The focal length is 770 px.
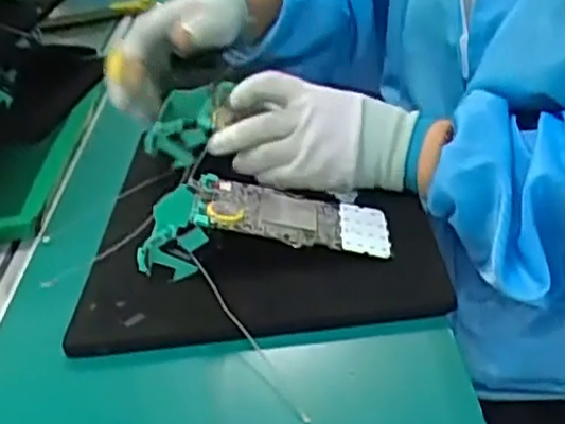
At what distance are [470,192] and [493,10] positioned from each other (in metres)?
0.155

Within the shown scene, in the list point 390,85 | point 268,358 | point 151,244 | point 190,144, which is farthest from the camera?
point 390,85

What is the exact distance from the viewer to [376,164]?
2.118ft

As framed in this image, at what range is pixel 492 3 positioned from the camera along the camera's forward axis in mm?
572

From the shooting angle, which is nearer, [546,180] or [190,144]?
[546,180]

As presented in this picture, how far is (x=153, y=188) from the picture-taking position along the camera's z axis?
62.4 cm

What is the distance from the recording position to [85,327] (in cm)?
50.1

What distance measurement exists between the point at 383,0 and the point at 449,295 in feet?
1.241

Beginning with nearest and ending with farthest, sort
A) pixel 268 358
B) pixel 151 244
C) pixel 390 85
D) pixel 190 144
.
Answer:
pixel 268 358
pixel 151 244
pixel 190 144
pixel 390 85

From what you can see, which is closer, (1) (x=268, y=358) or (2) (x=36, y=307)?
(1) (x=268, y=358)

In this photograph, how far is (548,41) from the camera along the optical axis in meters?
0.523

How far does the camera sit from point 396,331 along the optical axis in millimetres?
468

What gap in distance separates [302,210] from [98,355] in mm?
168

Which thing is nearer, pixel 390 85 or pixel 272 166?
pixel 272 166

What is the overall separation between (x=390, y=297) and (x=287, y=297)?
66mm

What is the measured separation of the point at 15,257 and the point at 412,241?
1.052ft

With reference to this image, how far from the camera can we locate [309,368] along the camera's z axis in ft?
1.556

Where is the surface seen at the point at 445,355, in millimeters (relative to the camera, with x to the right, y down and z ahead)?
(101, 88, 471)

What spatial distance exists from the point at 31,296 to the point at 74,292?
1.65 inches

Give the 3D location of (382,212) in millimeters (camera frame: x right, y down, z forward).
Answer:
(72, 0, 556)

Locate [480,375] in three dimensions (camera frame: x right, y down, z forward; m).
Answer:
(0.160, 0.132, 0.617)

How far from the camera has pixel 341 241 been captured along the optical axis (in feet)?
1.706

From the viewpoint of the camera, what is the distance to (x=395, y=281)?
1.639 ft
